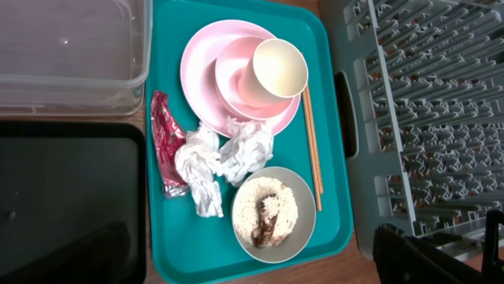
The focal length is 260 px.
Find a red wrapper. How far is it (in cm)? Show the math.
Position in the image: (164, 135)
Edges: (165, 93), (174, 195)
Size in the image = √((174 - 165)² + (195 - 93)²) = 102 px
Real size ≈ 13.0 cm
Distance from the camera = focal length · real size / size in the image = 260 · 13.0 / 102 = 33.1 cm
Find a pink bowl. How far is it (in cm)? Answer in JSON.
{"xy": [232, 75], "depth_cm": 37.8}
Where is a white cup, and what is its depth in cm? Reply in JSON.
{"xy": [280, 67], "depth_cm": 32.5}
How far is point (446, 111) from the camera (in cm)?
52.5
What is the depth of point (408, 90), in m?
0.481
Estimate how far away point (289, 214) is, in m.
0.363
